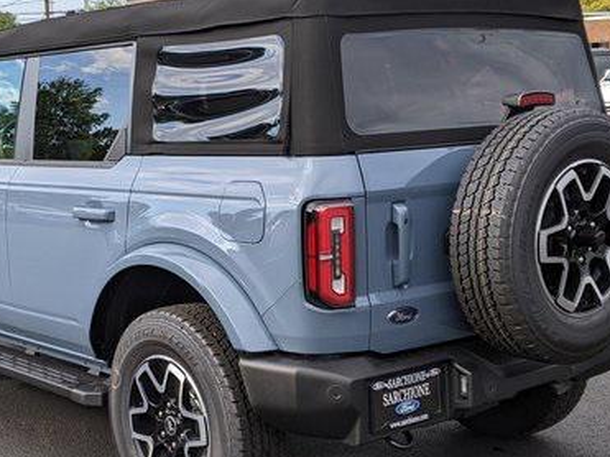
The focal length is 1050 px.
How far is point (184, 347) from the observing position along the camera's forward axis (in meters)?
3.73

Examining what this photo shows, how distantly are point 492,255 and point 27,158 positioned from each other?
2348mm

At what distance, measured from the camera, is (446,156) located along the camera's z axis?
374cm

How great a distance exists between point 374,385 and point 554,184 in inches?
35.2

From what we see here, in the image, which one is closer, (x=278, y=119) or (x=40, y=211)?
(x=278, y=119)

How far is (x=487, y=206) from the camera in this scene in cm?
348

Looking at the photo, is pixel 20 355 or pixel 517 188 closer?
pixel 517 188

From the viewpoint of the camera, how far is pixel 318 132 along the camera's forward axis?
3.52 m

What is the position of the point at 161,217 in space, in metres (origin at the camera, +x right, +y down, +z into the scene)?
(-0.53, -0.04, 3.90)

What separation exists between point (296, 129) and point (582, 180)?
1.01m

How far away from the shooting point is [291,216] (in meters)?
3.42

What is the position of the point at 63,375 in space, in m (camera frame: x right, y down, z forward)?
(-1.07, 0.65, 4.58)

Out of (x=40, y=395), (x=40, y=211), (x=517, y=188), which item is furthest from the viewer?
(x=40, y=395)

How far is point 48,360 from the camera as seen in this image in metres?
4.84

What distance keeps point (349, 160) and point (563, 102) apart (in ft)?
4.31

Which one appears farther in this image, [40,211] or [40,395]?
[40,395]

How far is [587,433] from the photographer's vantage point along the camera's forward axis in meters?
5.06

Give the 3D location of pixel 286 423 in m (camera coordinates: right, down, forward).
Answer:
(-0.06, 0.65, 3.49)

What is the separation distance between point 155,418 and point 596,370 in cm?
174

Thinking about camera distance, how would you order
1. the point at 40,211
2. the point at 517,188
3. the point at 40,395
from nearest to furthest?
the point at 517,188, the point at 40,211, the point at 40,395

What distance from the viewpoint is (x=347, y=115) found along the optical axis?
3.60 metres

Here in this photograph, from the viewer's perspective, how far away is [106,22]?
14.5ft

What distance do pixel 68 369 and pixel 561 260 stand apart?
2.27 metres
